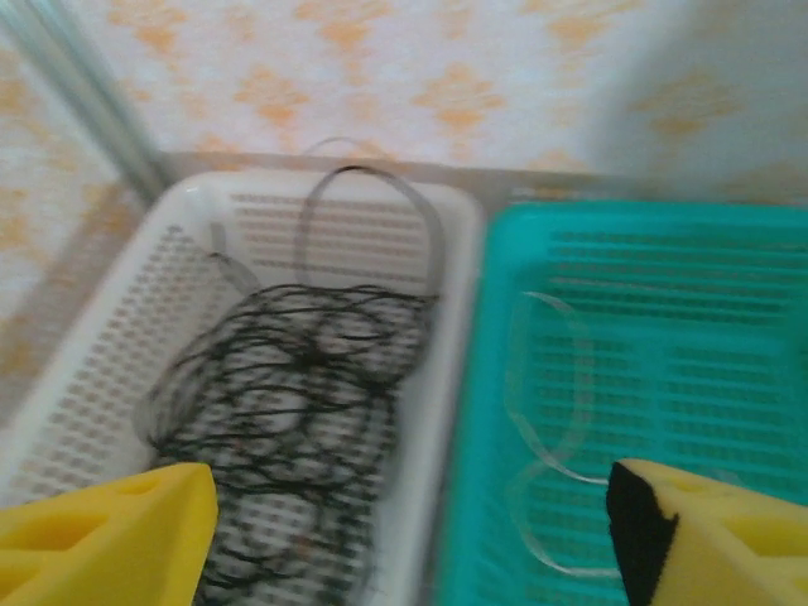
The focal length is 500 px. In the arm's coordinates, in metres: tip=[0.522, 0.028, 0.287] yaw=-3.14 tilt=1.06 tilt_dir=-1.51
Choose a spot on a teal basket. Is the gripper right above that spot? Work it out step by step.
Teal basket: pixel (486, 379)
Where the gripper would land: (447, 580)
Error right in the picture ≈ 0.027 m
Error up in the picture ≈ 0.103 m
Picture right, in the arm's axes = (cos(yaw), sin(yaw)) = (cos(-3.14), sin(-3.14)) = (-1.000, -0.002)
Picture up, in the arm's axes = (-sin(yaw), cos(yaw)) = (0.002, -1.000)
Move = error right · picture right + error up · picture up = 0.027 · (-1.000, -0.002) + 0.103 · (0.002, -1.000) = (-0.027, -0.103) m
New position = tip + move = (0.522, 0.028) + (-0.027, -0.103) = (0.495, -0.075) m
Length of the move = √((-0.027)² + (-0.103)²) = 0.106 m
Lined up (within 0.02 m)? 0.106 ≥ 0.02, so no
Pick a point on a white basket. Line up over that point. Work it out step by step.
White basket: pixel (75, 379)
Where the gripper would land: (447, 580)
Error right in the picture ≈ -0.249 m
Error up in the picture ≈ 0.123 m
Picture right, in the arm's axes = (cos(yaw), sin(yaw)) = (cos(-3.14), sin(-3.14)) = (-1.000, -0.002)
Picture up, in the arm's axes = (-sin(yaw), cos(yaw)) = (0.002, -1.000)
Move = error right · picture right + error up · picture up = -0.249 · (-1.000, -0.002) + 0.123 · (0.002, -1.000) = (0.249, -0.123) m
New position = tip + move = (0.522, 0.028) + (0.249, -0.123) = (0.771, -0.095) m
Length of the move = √(0.249² + (-0.123)²) = 0.278 m
Lined up before the move (within 0.02 m)? 0.278 ≥ 0.02, so no
